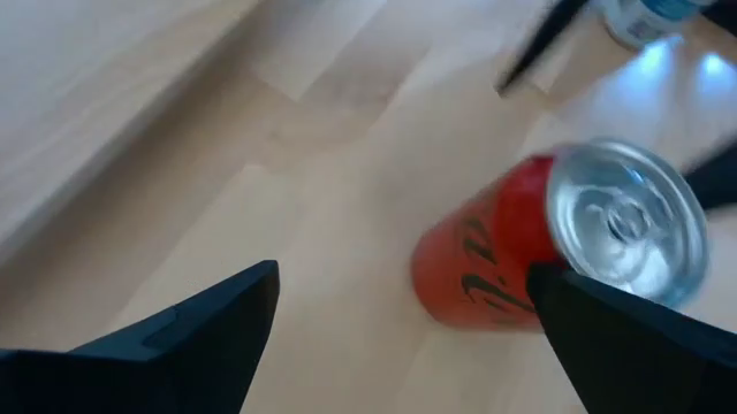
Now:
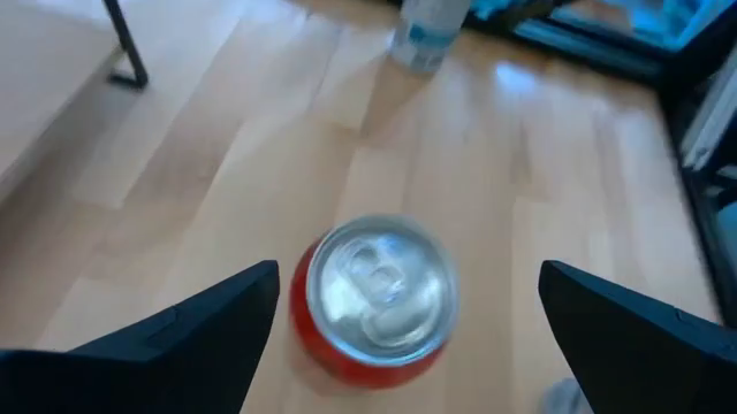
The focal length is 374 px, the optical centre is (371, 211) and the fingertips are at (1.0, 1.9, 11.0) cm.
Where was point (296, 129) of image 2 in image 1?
[482, 72]
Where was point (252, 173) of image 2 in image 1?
[429, 107]
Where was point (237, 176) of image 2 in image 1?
[414, 106]
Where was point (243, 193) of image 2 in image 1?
[417, 125]
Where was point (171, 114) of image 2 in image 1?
[355, 25]
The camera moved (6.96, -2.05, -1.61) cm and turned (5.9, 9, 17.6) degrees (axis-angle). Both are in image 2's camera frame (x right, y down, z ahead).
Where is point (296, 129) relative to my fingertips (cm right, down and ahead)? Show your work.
Same point in image 1: (482, 72)
Lens distortion: small
Corrected for the turn = (482, 72) rotated by (-5.9, -9, -17.6) degrees = (380, 100)
Shift in x = 380 - 296 = 84 px
Pixels from centre = 380 - 371 = 9 px
Depth = (focal length * move right - pixels from centre * move ahead) / shift = (374 * 6.96 - 9 * (-1.61)) / 84 = (2603.04 - (-14.49)) / 84 = 2617.53 / 84 = 31.2 cm
Right of the camera = (x - centre x) * depth / focal length = (296 - 371) * 31.2 / 374 = -6.3 cm
Down from the camera = (y - centre y) * depth / focal length = (129 - 211) * 31.2 / 374 = -6.8 cm
From the fingertips = (right, down, depth) - fingertips = (-6.3, -6.8, 31.2) - (1.0, 1.9, 11.0) = (-7.3, -8.7, 20.2) cm
Would closing now pinch that exact spot? no
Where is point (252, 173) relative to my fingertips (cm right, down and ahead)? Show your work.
Same point in image 1: (429, 107)
Lens distortion: small
Corrected for the turn = (429, 107) rotated by (-5.9, -9, -17.6) degrees = (343, 144)
Shift in x = 343 - 252 = 91 px
Pixels from centre = 343 - 371 = -28 px
Depth = (focal length * move right - pixels from centre * move ahead) / shift = (374 * 6.96 - (-28) * (-1.61)) / 91 = (2603.04 - 45.08) / 91 = 2557.96 / 91 = 28.1 cm
Right of the camera = (x - centre x) * depth / focal length = (252 - 371) * 28.1 / 374 = -8.9 cm
Down from the camera = (y - centre y) * depth / focal length = (173 - 211) * 28.1 / 374 = -2.9 cm
From the fingertips = (right, down, depth) - fingertips = (-8.9, -2.9, 28.1) - (1.0, 1.9, 11.0) = (-9.9, -4.8, 17.1) cm
Would closing now pinch that exact spot? no
